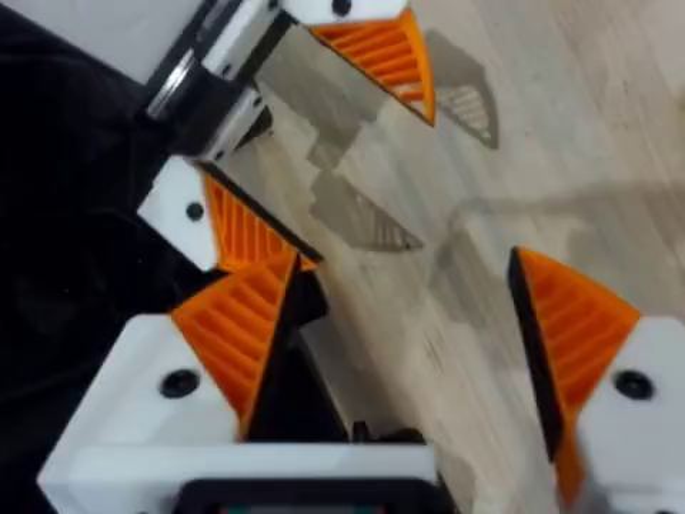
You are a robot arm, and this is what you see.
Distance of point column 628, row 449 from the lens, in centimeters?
About 10.1 cm from the camera.
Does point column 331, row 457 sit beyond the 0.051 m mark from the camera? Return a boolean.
True
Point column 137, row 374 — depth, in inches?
It's 5.1 in away.
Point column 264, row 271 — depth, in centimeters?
I'd estimate 17.1 cm.
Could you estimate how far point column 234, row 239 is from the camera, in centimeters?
28.2 cm from the camera.
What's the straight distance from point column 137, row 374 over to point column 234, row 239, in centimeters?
approx 15.7 cm
